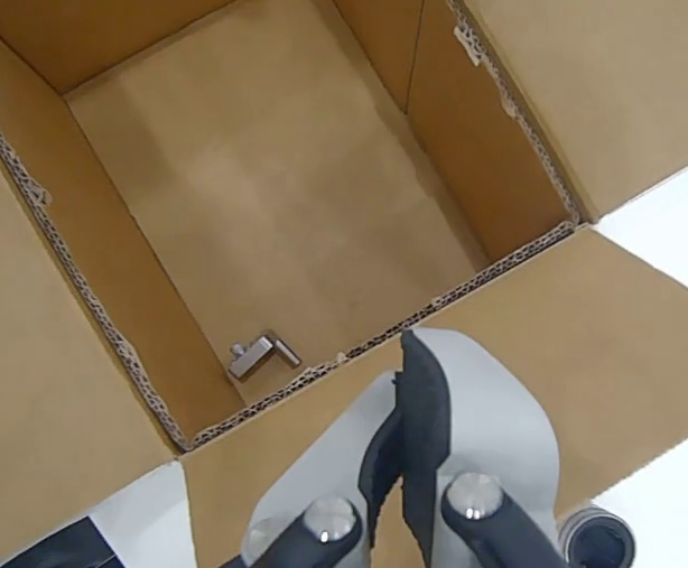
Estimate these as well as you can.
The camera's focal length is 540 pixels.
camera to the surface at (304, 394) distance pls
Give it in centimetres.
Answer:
Somewhere near 26.0cm.
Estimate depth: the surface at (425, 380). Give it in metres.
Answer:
I'd estimate 0.105m.
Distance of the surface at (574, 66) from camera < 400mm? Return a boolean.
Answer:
true
